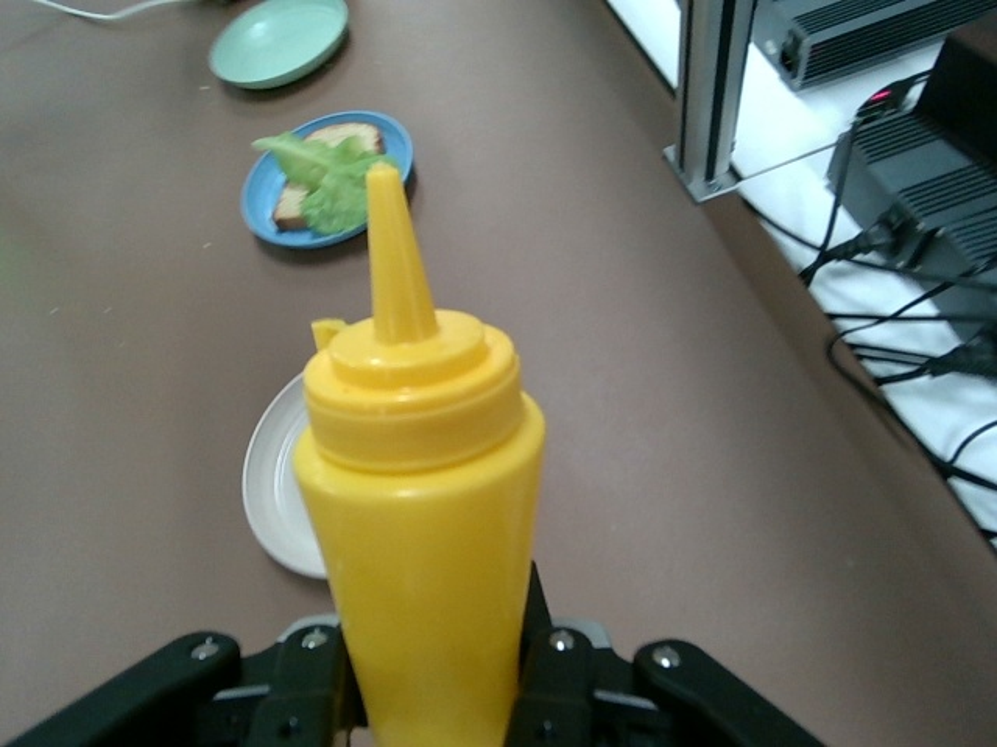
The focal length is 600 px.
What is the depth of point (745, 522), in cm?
42.4
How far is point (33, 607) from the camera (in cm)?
50.8
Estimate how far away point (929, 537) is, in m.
0.395
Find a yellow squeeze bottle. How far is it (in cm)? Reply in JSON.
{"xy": [421, 447], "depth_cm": 8.5}
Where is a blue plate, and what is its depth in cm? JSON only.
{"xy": [265, 182], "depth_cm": 68.0}
